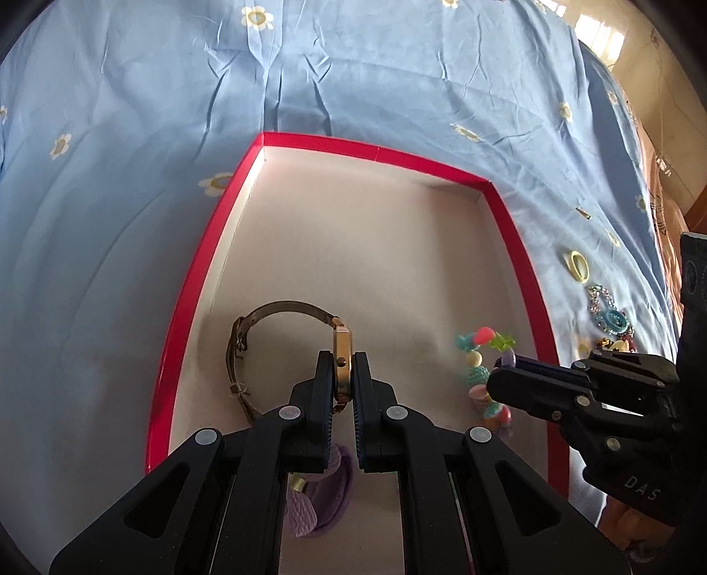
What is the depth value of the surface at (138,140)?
It's about 21.5 cm away.

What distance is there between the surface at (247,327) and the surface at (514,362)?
Around 13.1 cm.

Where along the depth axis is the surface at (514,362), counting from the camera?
The depth is 10.8 cm.

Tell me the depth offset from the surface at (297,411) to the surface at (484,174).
15.6 cm more distance.

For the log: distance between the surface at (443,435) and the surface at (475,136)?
I'd say 37.0 cm.

